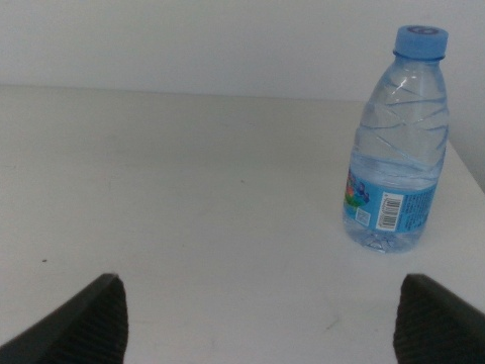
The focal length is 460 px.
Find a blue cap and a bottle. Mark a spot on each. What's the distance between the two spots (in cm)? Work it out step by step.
Blue cap: pixel (420, 40), depth ≈ 28.7 cm
Bottle: pixel (400, 135), depth ≈ 31.4 cm
Difference across the image ≈ 5.7 cm
Depth difference = 31.4 - 28.7 = 2.7 cm
Total distance = √(difference across the image² + depth difference²) = √(5.7² + 2.7²) = 6.3 cm
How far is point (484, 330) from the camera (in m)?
0.086
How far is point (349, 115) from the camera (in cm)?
58.8
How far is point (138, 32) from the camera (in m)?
0.596
